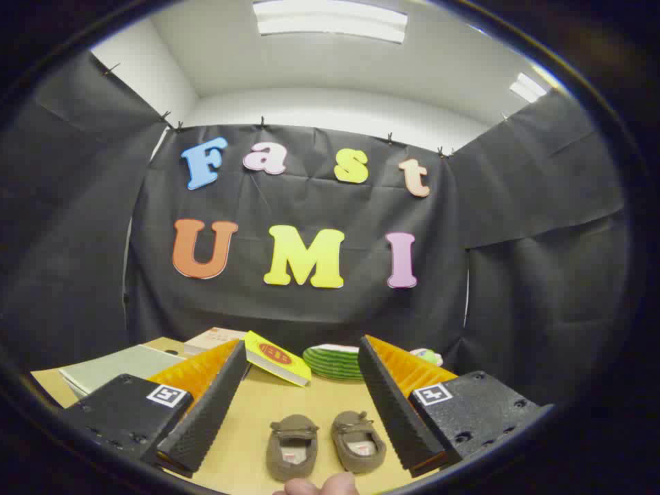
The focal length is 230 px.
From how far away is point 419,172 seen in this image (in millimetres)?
1193

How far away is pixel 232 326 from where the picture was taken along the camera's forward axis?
0.874 meters

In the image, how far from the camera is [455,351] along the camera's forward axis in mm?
971

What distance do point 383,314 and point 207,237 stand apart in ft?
3.047

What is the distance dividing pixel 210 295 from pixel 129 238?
1.988ft

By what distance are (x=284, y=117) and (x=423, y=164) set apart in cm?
97.3

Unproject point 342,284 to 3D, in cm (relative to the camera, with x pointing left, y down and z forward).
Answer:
(-5.6, 19.2, 100.1)

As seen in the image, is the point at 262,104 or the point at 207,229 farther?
the point at 262,104

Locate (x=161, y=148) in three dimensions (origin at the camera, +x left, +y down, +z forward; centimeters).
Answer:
(101.1, -73.8, 97.8)

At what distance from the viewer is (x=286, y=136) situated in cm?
114.7

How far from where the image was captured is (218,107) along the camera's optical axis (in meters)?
1.267

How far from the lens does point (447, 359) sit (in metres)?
0.957

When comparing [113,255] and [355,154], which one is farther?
[355,154]

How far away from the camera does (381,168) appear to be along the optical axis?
1.184 m

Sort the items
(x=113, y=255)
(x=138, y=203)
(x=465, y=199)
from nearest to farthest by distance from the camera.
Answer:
(x=113, y=255) → (x=138, y=203) → (x=465, y=199)

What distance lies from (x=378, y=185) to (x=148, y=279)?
1.316 m

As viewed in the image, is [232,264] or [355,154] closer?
[232,264]

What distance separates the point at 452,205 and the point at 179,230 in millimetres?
1498

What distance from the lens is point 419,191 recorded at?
3.804ft

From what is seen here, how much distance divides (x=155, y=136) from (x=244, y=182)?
31.44 inches

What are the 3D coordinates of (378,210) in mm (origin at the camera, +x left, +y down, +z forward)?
(-247, -213, 1111)

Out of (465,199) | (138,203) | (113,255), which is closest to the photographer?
(113,255)

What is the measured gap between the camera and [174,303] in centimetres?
84.9
